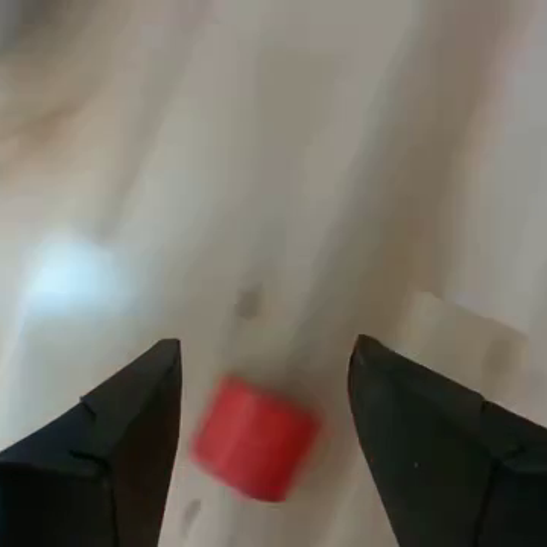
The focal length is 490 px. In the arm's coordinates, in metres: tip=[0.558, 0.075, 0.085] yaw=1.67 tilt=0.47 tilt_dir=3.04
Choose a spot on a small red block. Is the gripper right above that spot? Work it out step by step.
Small red block: pixel (259, 432)
Where the gripper would land: (228, 353)
Offset right in the picture ≈ 0.008 m
Offset up in the picture ≈ -0.024 m
Picture right, in the arm's axes = (cos(yaw), sin(yaw)) = (cos(1.67), sin(1.67)) = (-0.099, 0.995)
Picture up, in the arm's axes = (-sin(yaw), cos(yaw)) = (-0.995, -0.099)
Move = offset right × picture right + offset up × picture up = 0.008 × (-0.099, 0.995) + (-0.024) × (-0.995, -0.099) = (0.023, 0.010) m
New position = tip + move = (0.558, 0.075) + (0.023, 0.010) = (0.581, 0.085) m
Length of the move = √(0.023² + 0.010²) = 0.025 m
Lined up (within 0.02 m)? 0.025 ≥ 0.02, so no
